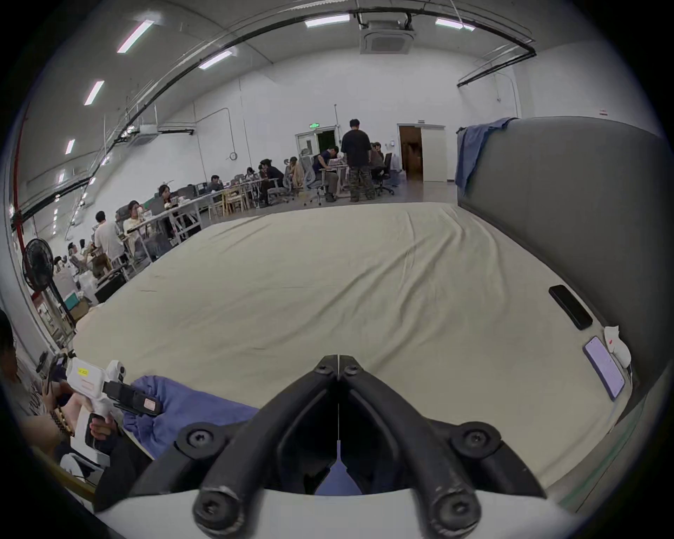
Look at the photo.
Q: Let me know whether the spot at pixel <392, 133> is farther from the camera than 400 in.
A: no
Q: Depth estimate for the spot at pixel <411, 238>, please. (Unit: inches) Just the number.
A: 28.1
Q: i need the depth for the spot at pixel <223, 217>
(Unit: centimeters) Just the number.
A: 478.4
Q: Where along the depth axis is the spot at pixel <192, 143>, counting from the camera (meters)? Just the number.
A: 6.098
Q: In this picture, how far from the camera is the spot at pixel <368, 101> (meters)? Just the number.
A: 5.074
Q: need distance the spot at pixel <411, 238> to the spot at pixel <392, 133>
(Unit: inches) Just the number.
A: 267.7
